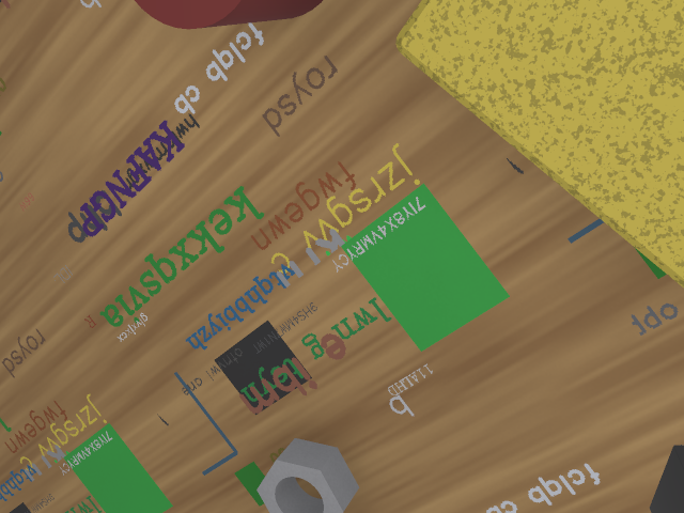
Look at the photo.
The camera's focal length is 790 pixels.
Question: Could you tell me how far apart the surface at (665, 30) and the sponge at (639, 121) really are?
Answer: It's about 1.8 cm.

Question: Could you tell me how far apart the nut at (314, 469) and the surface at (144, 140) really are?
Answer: It's about 11.2 cm.

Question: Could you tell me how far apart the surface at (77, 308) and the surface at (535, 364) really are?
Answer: It's about 15.6 cm.

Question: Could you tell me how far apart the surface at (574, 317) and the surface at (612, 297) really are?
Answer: It's about 1.1 cm.

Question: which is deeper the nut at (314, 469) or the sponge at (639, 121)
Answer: My answer is the nut.

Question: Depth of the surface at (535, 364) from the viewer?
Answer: I'd say 21.6 cm.

